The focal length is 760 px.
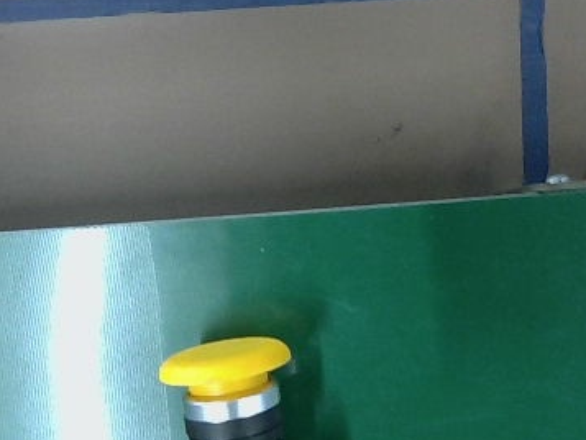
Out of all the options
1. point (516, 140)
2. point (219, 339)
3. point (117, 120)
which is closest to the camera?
point (219, 339)

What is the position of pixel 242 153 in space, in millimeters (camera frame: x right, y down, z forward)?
(-21, -27, 319)

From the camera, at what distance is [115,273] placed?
25.4cm

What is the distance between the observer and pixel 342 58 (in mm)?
314

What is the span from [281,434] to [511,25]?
18.4 centimetres

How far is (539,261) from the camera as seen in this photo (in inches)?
9.20

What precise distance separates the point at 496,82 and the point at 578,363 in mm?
124

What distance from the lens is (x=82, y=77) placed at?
0.329 meters

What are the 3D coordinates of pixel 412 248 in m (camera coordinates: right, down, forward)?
(0.038, 0.009, 0.239)

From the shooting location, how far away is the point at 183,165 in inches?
12.71

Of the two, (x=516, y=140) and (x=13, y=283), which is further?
(x=516, y=140)

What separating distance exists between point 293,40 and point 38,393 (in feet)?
0.543

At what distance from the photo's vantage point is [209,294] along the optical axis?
24.9 cm

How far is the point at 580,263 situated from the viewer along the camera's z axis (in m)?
0.232

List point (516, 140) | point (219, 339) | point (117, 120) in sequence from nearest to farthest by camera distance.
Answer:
point (219, 339), point (516, 140), point (117, 120)

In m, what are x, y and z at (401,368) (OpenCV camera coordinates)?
(0.035, 0.048, 0.241)

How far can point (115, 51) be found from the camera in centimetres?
32.7

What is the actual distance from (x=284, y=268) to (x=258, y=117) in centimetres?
9.3

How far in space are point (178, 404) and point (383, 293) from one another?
3.02 inches

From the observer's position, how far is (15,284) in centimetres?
25.9

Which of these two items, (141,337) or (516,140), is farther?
(516,140)

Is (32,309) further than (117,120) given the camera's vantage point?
No

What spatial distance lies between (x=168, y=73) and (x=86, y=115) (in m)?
0.039
